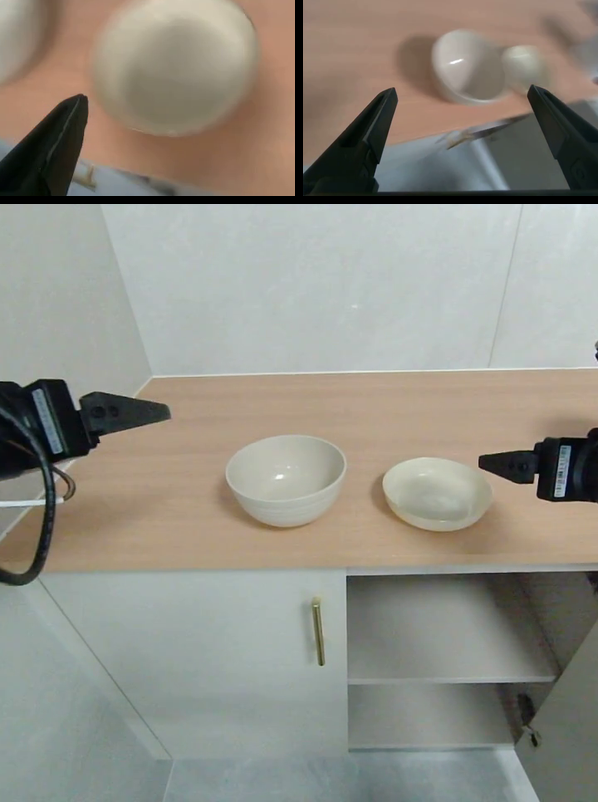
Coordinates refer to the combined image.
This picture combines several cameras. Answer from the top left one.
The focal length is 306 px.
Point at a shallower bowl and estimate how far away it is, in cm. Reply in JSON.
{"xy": [176, 60], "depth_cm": 27.0}
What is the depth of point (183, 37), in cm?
28.1
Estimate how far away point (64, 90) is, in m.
0.271
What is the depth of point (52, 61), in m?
0.289
